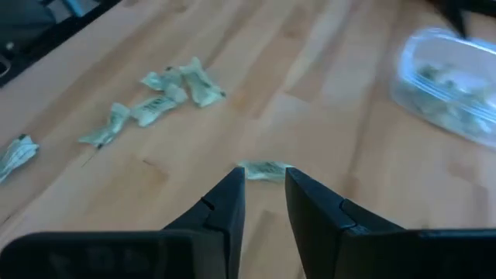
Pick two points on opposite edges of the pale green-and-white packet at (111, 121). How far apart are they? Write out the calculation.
Actual size ~ 4.8 cm
Edge pixels: (91, 144), (126, 107)
Size in pixels = sqrt((126 - 91)**2 + (144 - 107)**2) = 51 px
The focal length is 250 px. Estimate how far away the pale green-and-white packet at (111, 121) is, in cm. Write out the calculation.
Distance from the camera = focal length * actual size / size in pixels = 250 * 4.8 / 51 = 23.5 cm
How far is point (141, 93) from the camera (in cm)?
27.4
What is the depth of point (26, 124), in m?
0.248
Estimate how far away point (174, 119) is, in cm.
25.7
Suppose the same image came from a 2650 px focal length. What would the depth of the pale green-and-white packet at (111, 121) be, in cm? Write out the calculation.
Distance from the camera = focal length * actual size / size in pixels = 2650 * 4.8 / 51 = 249.4 cm
